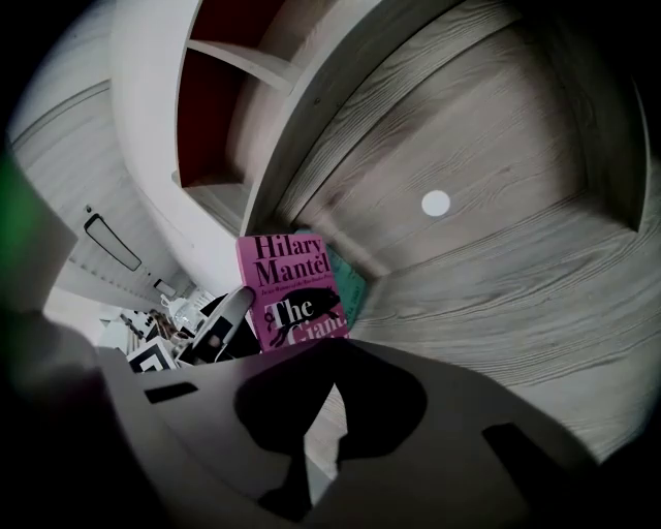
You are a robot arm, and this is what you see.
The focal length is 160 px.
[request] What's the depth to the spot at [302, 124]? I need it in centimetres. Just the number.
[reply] 14.4
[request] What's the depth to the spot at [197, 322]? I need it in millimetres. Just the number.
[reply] 491
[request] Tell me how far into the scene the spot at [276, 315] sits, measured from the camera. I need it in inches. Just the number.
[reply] 8.9
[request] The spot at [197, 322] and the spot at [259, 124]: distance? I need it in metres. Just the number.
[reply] 0.704
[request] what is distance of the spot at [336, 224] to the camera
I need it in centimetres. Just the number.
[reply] 36.0
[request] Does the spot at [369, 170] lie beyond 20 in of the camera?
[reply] No.
